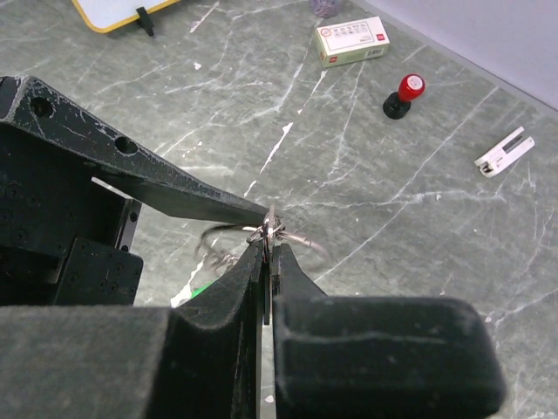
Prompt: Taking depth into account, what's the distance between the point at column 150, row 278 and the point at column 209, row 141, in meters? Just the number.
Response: 0.214

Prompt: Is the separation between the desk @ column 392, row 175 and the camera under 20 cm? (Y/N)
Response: N

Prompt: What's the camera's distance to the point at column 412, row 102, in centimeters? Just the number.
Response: 58.0

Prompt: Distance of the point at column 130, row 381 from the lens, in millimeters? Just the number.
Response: 30

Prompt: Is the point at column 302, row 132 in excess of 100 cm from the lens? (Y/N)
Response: N

